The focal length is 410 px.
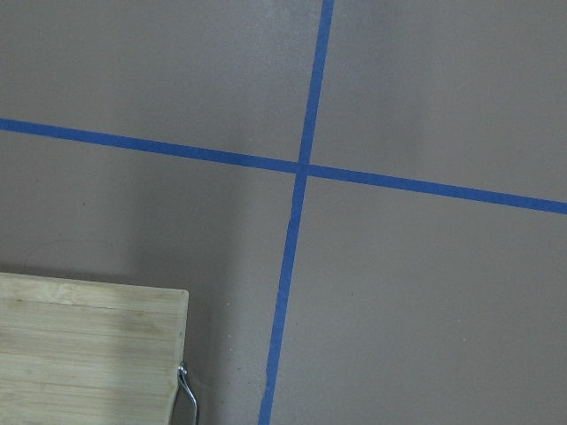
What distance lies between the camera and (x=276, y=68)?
0.37m

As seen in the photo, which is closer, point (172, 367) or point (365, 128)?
point (172, 367)

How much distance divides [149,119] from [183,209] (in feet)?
0.28

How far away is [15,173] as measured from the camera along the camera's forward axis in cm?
36.3

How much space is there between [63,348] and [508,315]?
388 mm

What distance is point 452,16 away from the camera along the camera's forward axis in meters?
0.37

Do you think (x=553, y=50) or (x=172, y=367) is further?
(x=553, y=50)

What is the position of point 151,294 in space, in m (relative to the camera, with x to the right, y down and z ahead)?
(-0.111, 0.071, 0.345)

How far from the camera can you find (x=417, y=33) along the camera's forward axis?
1.209ft

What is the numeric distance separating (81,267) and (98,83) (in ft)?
0.54

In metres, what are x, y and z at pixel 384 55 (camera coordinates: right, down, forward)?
(0.090, -0.140, 0.368)

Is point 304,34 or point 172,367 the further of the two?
point 304,34

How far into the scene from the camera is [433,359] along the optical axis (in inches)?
14.35

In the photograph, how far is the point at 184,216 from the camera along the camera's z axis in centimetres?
36.3

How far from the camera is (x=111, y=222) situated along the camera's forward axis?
0.36 meters

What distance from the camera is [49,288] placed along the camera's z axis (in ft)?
1.13

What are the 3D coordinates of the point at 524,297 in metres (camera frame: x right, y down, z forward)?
(0.216, 0.078, 0.366)

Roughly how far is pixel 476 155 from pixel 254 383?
0.933 feet

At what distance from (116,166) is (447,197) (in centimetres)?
29.7

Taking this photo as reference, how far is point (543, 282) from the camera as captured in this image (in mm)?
367

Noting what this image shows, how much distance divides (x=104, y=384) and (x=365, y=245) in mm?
252
